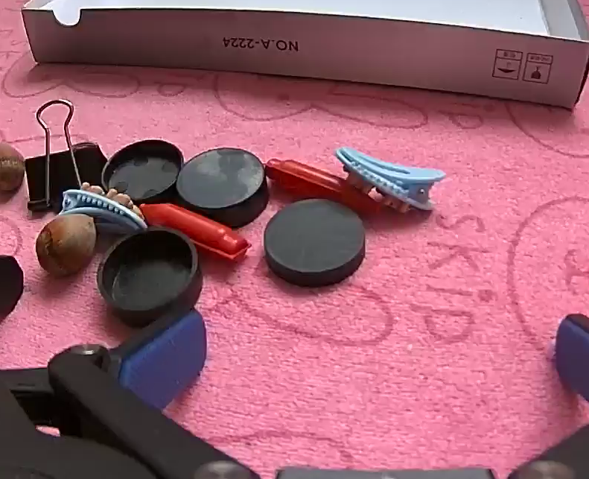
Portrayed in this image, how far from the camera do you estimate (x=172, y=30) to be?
0.253m

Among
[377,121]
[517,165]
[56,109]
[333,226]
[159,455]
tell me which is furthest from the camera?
[56,109]

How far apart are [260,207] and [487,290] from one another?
0.083 meters

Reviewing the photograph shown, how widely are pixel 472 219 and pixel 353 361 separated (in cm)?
7.1

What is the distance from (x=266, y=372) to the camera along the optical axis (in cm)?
15.5

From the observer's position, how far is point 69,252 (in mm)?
174

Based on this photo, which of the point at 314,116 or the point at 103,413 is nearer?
the point at 103,413

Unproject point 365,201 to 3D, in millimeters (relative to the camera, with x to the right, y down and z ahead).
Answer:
(24, -13, 190)

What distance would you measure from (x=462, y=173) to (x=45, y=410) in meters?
0.170

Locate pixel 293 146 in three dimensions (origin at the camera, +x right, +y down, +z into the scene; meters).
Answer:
(-0.001, -0.038, 0.225)

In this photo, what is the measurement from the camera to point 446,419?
0.140 meters

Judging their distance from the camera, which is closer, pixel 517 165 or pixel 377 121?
pixel 517 165

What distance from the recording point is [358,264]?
6.91 inches

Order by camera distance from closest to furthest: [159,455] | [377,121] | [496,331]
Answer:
[159,455] → [496,331] → [377,121]

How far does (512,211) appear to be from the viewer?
0.190 metres

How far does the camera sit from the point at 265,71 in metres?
0.257

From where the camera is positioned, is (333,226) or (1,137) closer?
(333,226)

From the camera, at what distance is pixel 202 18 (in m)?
0.244

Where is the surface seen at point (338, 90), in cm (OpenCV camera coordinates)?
(2.0, -6.9, 25.0)

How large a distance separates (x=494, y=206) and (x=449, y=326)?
5.7 cm

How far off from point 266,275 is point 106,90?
0.147 meters

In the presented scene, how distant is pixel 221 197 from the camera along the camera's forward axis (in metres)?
0.192

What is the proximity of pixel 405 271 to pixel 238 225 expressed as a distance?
60 millimetres
